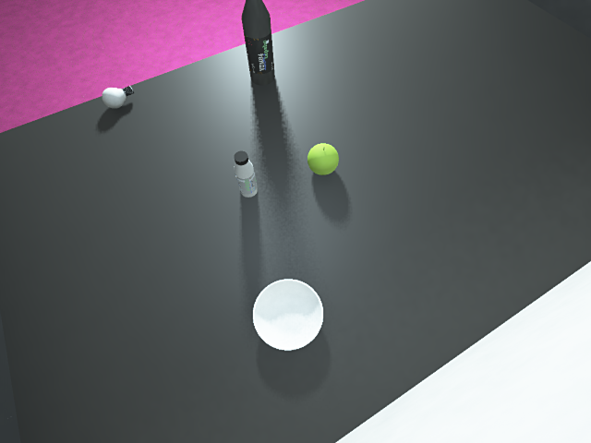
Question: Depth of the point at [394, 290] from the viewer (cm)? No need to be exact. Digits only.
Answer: 72

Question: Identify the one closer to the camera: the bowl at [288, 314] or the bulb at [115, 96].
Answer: bowl

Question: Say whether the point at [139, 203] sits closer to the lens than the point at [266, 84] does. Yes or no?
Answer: yes

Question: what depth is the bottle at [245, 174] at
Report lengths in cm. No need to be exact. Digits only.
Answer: 76

